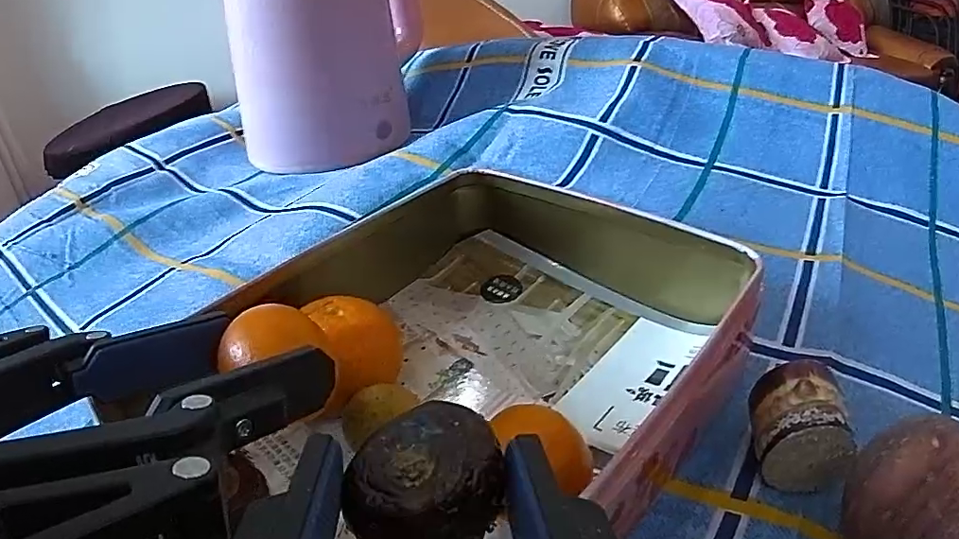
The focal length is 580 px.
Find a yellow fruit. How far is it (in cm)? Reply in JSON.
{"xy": [376, 402], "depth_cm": 18.3}
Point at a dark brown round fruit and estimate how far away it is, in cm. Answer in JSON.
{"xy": [424, 487], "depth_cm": 10.7}
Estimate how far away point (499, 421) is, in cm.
16.2
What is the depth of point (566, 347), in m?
0.225
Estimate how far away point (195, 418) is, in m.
0.112
